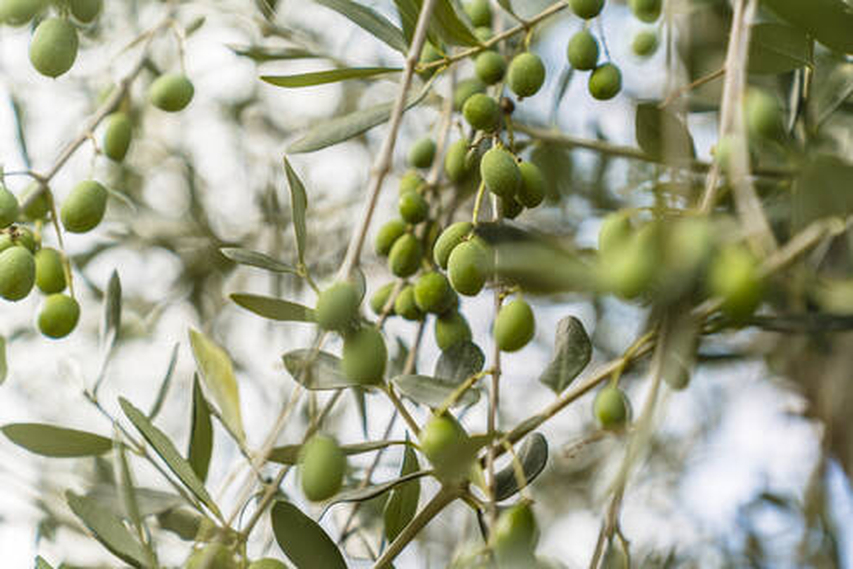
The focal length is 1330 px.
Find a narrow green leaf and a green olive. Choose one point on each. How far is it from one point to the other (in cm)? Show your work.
Narrow green leaf: at (169, 453), depth ≈ 43.6 cm
Green olive: at (321, 467), depth ≈ 38.3 cm
Difference in the image plane ≈ 5.4 cm
Depth difference = 43.6 - 38.3 = 5.3 cm
Distance = sqrt(difference in the image plane^2 + depth difference^2) = sqrt(5.4^2 + 5.3^2) = 7.6 cm
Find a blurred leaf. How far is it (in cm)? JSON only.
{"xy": [325, 77], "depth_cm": 46.6}
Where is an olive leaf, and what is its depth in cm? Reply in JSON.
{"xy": [567, 354], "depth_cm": 46.8}
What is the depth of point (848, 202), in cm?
33.3
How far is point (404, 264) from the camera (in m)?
0.496
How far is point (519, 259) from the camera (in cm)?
31.3
